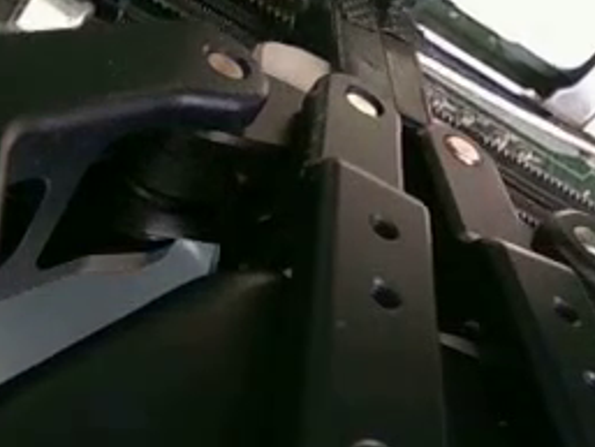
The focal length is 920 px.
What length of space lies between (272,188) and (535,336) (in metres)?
0.037

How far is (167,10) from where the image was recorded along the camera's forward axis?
0.494 ft

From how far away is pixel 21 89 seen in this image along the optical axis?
0.088 m

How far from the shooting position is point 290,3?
155 millimetres

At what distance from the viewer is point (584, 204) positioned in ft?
0.601

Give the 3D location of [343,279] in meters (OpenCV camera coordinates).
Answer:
(0.004, 0.005, 0.083)

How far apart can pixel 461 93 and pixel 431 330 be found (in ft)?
0.297

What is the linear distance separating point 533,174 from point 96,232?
10.0cm

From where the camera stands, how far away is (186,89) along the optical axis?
0.334 ft

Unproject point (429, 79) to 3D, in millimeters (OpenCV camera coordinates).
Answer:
(24, -26, 165)

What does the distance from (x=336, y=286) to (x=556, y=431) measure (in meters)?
0.022

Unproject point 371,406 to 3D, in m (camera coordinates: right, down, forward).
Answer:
(0.006, 0.013, 0.072)

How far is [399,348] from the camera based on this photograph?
0.259 ft

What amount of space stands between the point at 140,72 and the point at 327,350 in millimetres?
41

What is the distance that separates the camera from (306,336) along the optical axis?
76 millimetres

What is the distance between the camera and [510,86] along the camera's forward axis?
0.525 feet

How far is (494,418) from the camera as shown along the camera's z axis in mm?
88

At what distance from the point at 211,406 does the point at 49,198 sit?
0.032 m
